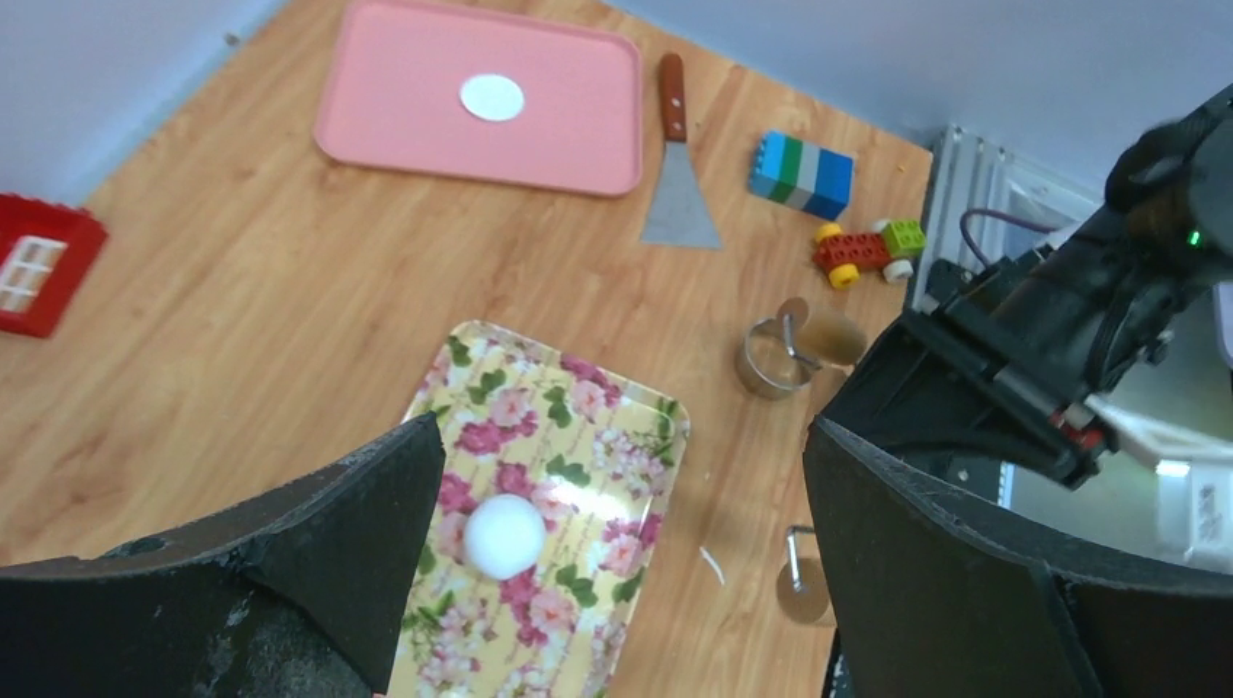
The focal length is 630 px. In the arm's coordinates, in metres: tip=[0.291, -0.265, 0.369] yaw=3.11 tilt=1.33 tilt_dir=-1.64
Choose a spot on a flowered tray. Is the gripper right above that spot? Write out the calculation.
Flowered tray: pixel (567, 436)
Where the gripper would land: (546, 576)
Error right in the image ≈ 0.010 m
Error up in the image ≈ 0.108 m
Image right, in the arm's axes = (cos(yaw), sin(yaw)) = (cos(3.11), sin(3.11)) = (-1.000, 0.032)
Image up, in the arm's axes = (-sin(yaw), cos(yaw)) = (-0.032, -1.000)
Move = error right × image right + error up × image up = 0.010 × (-1.000, 0.032) + 0.108 × (-0.032, -1.000) = (-0.013, -0.108) m
New position = tip + move = (0.291, -0.265) + (-0.013, -0.108) = (0.278, -0.373) m
Distance to move = √((-0.013)² + (-0.108)²) = 0.109 m
Lined up (within 0.02 m)? 0.109 ≥ 0.02, so no
